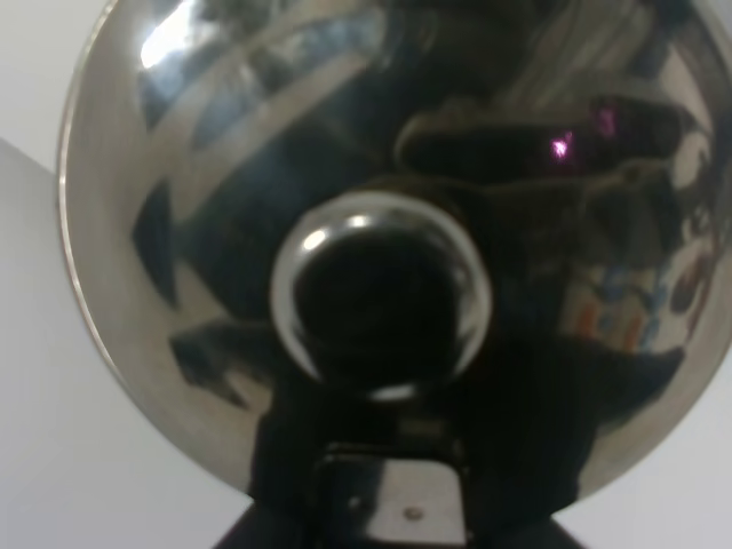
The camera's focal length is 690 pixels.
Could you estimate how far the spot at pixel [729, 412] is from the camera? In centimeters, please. 28.1
